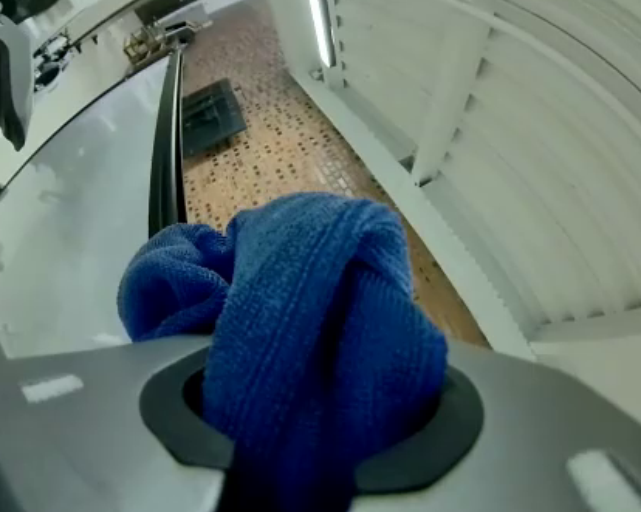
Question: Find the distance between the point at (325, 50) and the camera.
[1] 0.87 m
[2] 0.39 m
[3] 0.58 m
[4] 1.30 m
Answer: 4

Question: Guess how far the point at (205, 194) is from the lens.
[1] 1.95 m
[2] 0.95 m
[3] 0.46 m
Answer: 1

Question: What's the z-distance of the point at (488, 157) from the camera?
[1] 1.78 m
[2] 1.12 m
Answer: 2

